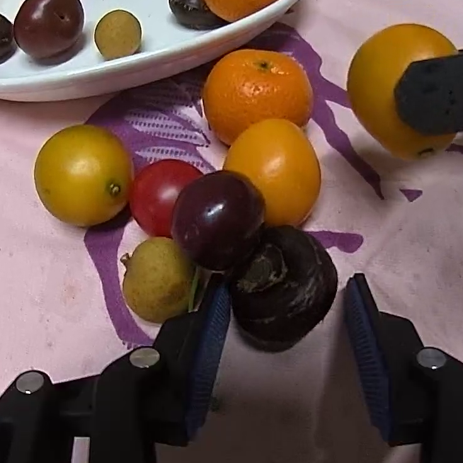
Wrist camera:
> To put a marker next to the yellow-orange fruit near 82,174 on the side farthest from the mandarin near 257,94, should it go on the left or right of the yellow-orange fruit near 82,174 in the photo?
Left.
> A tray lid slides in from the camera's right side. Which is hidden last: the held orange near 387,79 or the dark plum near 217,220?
The dark plum.
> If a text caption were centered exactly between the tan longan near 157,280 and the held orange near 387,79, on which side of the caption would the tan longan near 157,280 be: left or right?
Left.
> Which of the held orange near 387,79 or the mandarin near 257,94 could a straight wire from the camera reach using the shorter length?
The held orange.
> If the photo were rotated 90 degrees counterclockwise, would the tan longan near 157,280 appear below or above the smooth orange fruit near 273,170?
Below.
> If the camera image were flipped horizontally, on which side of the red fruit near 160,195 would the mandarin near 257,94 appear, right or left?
Left.
